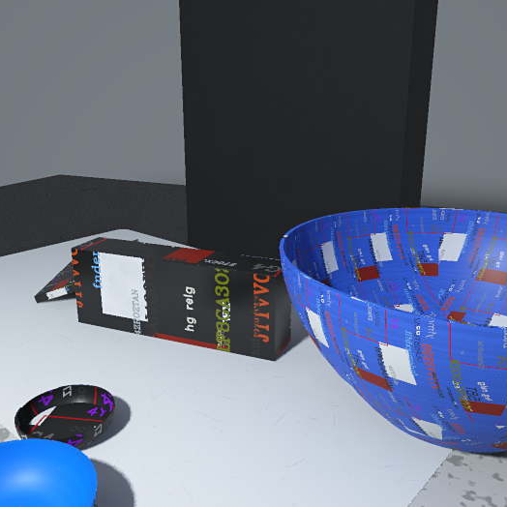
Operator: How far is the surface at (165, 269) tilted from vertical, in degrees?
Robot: 0 degrees
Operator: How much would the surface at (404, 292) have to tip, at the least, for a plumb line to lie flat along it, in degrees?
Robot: 37 degrees
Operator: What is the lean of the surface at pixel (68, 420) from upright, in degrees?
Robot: 90 degrees
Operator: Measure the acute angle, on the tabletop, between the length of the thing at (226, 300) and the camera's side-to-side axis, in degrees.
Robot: 23 degrees
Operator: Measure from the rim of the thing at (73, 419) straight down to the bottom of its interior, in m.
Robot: 0.011 meters
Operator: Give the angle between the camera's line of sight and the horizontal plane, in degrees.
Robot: 17 degrees
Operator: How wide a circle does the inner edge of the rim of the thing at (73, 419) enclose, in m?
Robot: 0.057 meters
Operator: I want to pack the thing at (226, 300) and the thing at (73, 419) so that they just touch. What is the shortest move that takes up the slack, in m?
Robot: 0.101 meters
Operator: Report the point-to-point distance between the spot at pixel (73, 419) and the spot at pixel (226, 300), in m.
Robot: 0.140 meters
